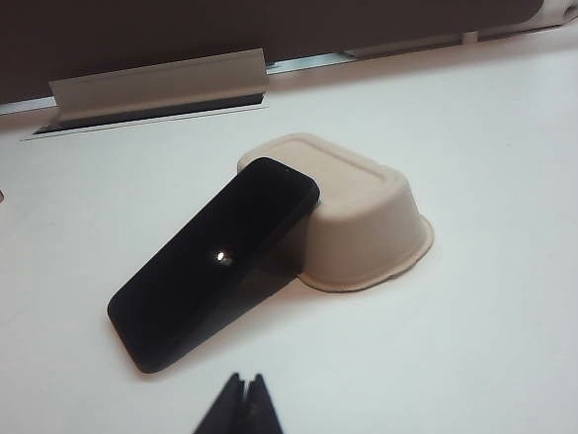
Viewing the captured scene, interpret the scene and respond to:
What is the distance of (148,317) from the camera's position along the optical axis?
0.967ft

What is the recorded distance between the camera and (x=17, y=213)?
1.622ft

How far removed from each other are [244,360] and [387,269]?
0.11m

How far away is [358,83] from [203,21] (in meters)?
0.27

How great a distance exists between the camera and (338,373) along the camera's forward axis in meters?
0.25

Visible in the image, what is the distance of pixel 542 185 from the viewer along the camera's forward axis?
366 millimetres

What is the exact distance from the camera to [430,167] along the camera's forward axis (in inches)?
16.57

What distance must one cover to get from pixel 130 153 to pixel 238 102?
0.18 meters

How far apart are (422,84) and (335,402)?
47.9cm

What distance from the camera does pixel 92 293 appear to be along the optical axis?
1.158ft

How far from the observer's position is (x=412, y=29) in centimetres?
69.6

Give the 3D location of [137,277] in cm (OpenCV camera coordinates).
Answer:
(-10.9, 4.4, 32.6)

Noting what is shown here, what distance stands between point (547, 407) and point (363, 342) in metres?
0.10

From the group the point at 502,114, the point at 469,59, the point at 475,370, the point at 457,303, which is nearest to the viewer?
the point at 475,370

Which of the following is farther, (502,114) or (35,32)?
(35,32)

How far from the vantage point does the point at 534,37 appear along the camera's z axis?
2.221 feet

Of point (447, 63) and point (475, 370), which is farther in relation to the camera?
point (447, 63)

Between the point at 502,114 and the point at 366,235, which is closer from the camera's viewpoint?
the point at 366,235

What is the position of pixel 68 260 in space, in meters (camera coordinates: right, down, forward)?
(-0.194, 0.038, 0.398)

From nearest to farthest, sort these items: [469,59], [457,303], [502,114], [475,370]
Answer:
1. [475,370]
2. [457,303]
3. [502,114]
4. [469,59]

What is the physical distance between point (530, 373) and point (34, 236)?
434 mm

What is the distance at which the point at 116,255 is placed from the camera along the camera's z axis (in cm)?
39.1

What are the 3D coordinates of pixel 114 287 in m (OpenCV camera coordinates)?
(-0.137, 0.055, 0.354)
